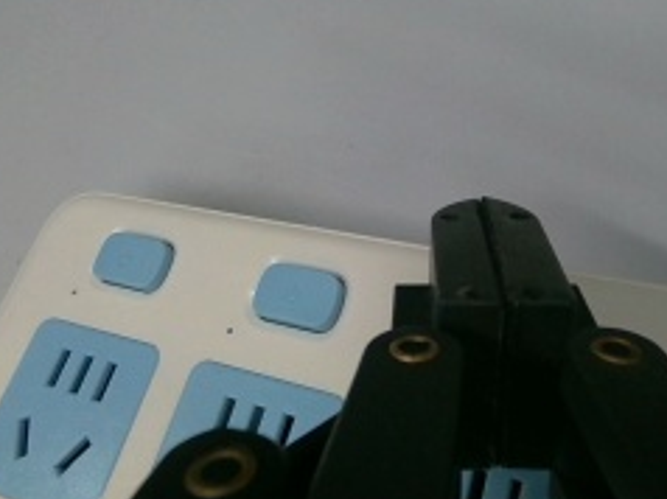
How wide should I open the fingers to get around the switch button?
1.1 centimetres.
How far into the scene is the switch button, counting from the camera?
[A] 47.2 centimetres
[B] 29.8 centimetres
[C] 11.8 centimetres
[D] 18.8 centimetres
C
